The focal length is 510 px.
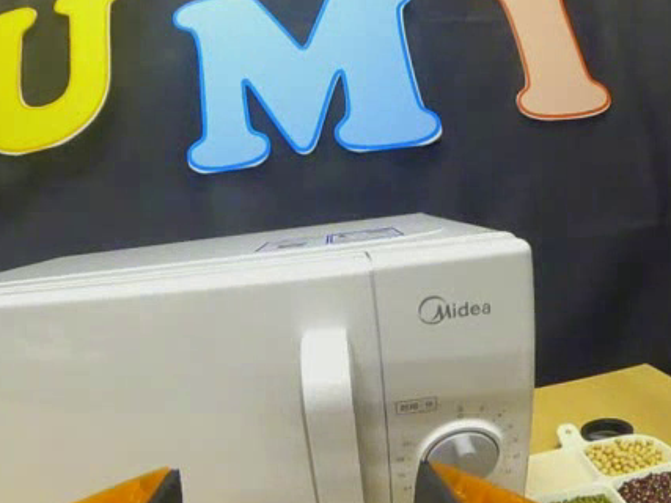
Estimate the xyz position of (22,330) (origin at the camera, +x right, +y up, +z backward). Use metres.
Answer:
(-0.152, -0.043, -0.215)

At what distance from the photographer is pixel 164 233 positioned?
684mm

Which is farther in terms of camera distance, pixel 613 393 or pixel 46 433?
pixel 613 393

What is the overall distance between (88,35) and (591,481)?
897 mm

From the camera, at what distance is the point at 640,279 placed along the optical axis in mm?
672

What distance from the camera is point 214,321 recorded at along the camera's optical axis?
21.3 cm

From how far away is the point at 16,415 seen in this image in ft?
0.73

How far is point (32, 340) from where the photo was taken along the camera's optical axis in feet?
0.71

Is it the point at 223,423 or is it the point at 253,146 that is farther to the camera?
the point at 253,146

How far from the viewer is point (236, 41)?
673 millimetres

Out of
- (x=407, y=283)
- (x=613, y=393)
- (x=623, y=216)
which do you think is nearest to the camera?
(x=407, y=283)

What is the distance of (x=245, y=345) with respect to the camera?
21.4cm

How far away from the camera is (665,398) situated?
0.42 meters

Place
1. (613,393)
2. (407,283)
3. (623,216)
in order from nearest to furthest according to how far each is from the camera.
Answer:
1. (407,283)
2. (613,393)
3. (623,216)

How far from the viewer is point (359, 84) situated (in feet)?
2.21

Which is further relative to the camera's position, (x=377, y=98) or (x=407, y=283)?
(x=377, y=98)

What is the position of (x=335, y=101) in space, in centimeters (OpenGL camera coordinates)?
(0.2, 23.5, -67.5)

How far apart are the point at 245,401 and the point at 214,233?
0.49 metres

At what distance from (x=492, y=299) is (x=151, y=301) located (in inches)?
5.77

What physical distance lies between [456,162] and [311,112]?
8.26 inches

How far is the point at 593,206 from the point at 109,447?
2.244ft

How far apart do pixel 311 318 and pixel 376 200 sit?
0.48 m

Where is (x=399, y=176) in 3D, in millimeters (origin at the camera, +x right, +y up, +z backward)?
(87, 115, -678)
